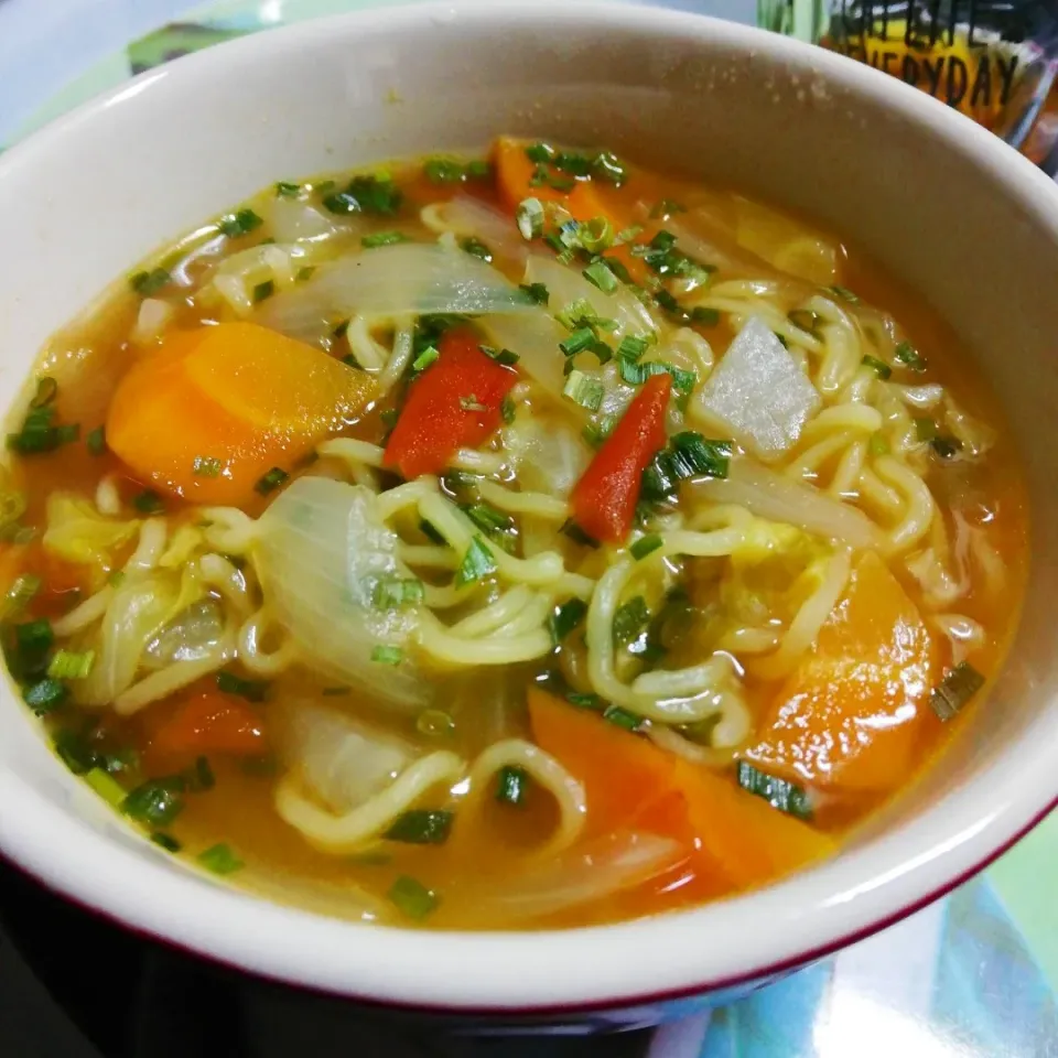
Where along the depth axis is the sliced onion @ column 788, row 503, counting from the camera in inches? Leave out the unit.
8.7
Report the point-to-point distance between the red bell pepper strip @ column 623, row 465 and the chopped green onion @ column 775, row 791. Give it in inches. Leave out the unit.
1.9
So how long's the orange carrot chunk @ column 229, row 409 in inches? Leave out the unit.
1.4
How wide should I open the fingers to get around the orange carrot chunk @ column 229, row 409 in inches? Leave out the unit.
0.9
Tell me the distance from the viewpoint to the red bell pepper strip @ column 623, row 465. Give it in inches. Leave out the unit.
8.5
Along the viewing direction, how far away is the chopped green onion @ column 775, row 791 in inches? Leave out the unit.
7.7
